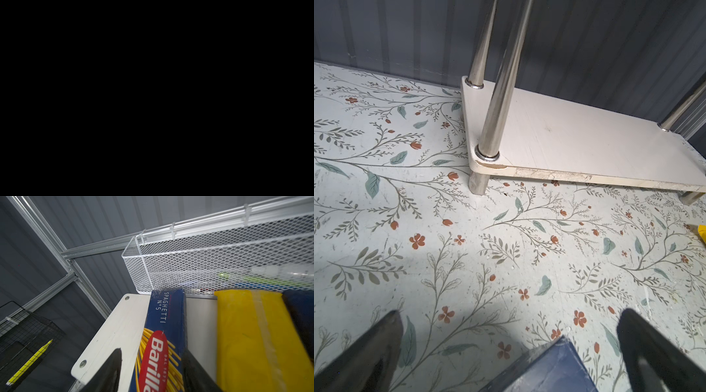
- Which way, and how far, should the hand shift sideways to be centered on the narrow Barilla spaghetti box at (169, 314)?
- right by 3.1 centimetres
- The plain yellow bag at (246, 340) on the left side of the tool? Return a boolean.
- false
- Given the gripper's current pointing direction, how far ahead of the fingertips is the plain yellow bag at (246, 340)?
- 2.9 centimetres
